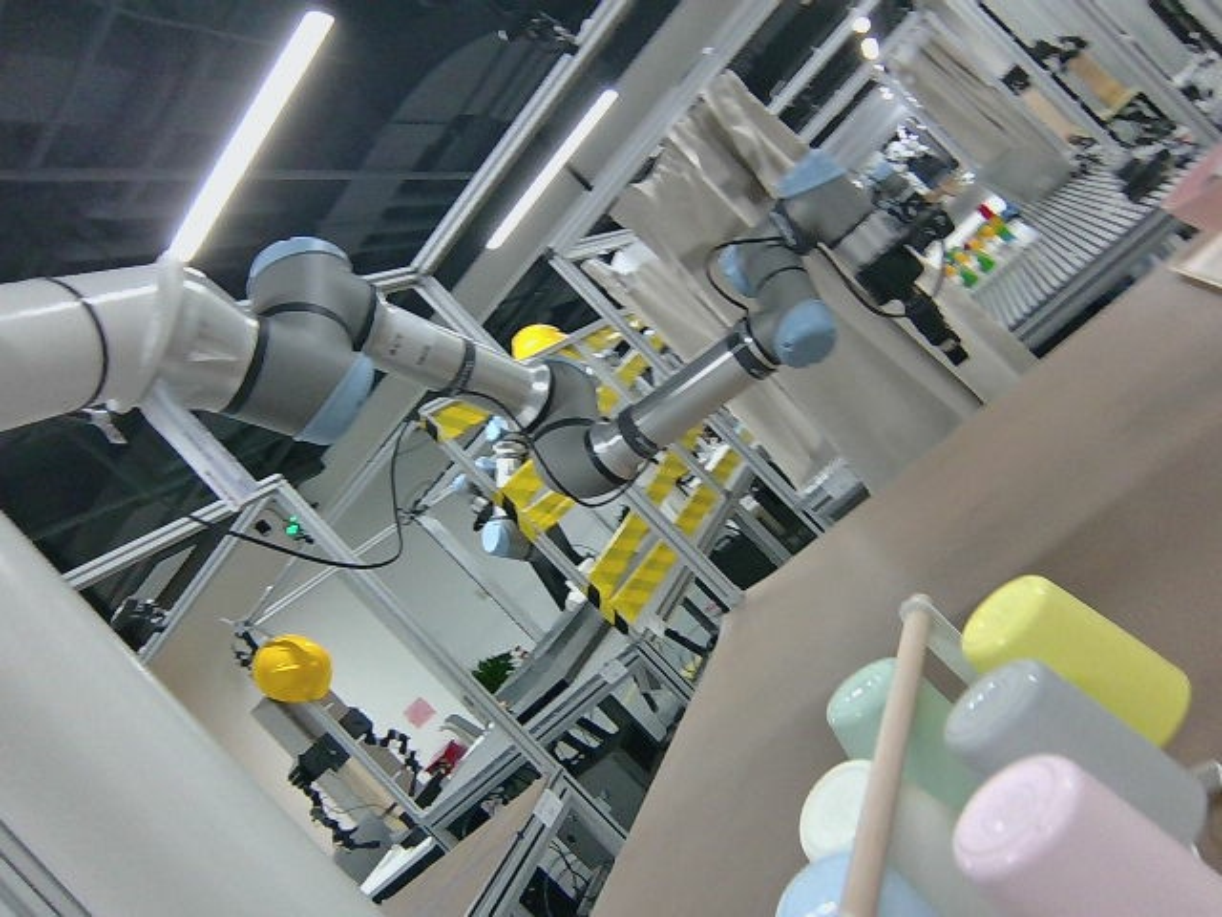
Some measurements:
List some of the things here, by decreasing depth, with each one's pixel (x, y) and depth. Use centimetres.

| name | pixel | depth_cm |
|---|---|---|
| beige curtain | [883, 398] | 207.1 |
| yellow cup | [1030, 616] | 42.4 |
| pink cup | [1043, 837] | 29.7 |

